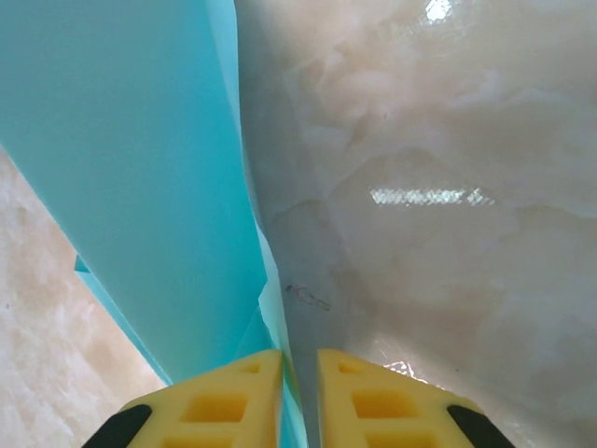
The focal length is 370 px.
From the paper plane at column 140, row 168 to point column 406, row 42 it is 7 centimetres.
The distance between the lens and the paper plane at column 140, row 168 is 8 centimetres.
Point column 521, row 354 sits 9 centimetres from the camera.
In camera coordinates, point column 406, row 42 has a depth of 9 centimetres.
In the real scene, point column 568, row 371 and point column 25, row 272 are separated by 26 centimetres, point to point.
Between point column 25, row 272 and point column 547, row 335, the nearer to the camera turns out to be point column 547, row 335.
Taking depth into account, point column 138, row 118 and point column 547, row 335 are 10 centimetres apart.
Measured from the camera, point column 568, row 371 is 8 centimetres away.
